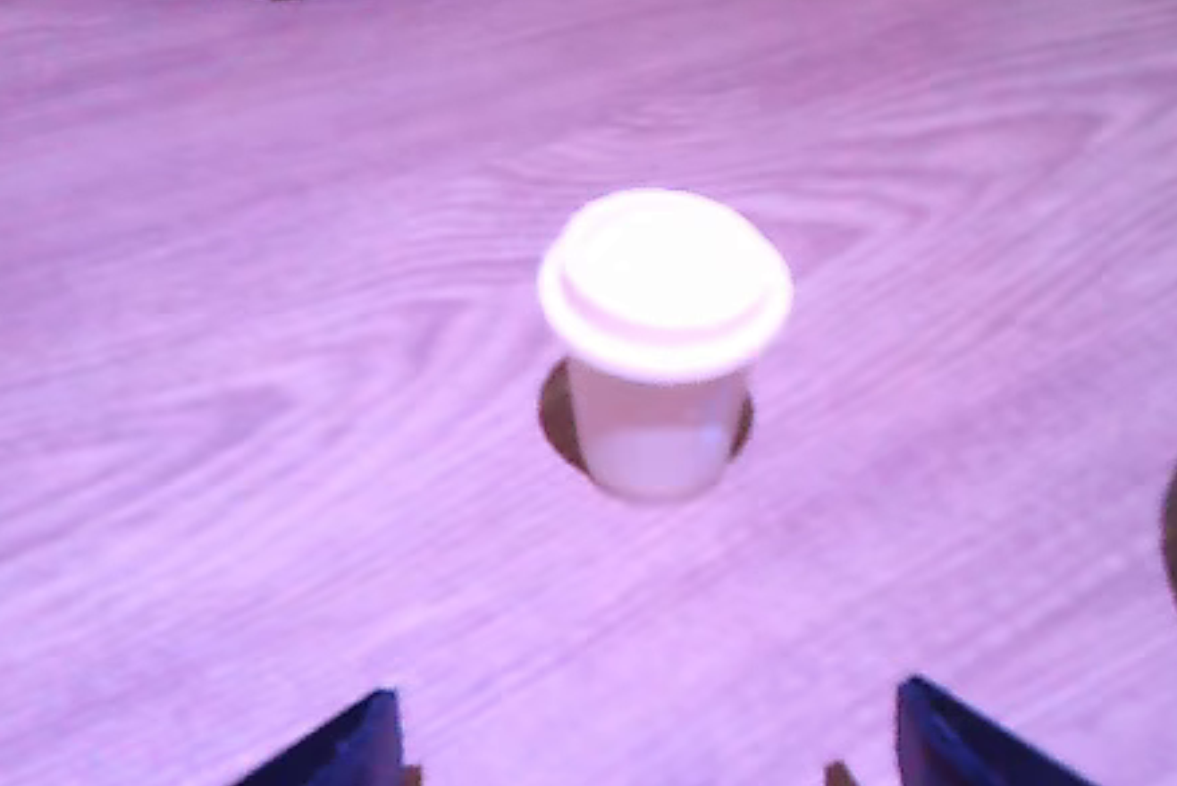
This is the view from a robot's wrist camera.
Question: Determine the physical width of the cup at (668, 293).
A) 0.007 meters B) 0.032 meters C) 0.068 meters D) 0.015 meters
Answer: B

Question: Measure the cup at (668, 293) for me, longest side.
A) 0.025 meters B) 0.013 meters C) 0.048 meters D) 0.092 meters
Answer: C

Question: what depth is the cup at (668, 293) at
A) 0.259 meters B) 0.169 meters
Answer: B

